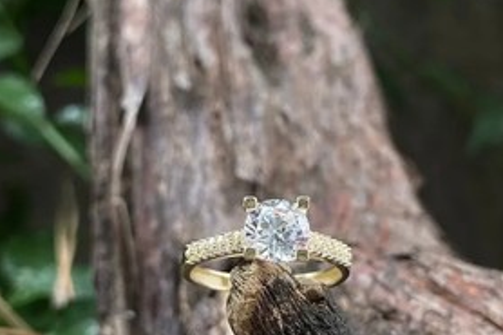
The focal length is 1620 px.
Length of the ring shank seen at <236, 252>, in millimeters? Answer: 21 millimeters
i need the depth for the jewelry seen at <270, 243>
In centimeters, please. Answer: 19.7 centimeters
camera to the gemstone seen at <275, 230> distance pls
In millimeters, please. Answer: 198 millimeters
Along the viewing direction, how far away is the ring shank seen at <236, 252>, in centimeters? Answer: 19.9 centimeters
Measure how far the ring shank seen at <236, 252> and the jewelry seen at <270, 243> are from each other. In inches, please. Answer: 0.2 inches
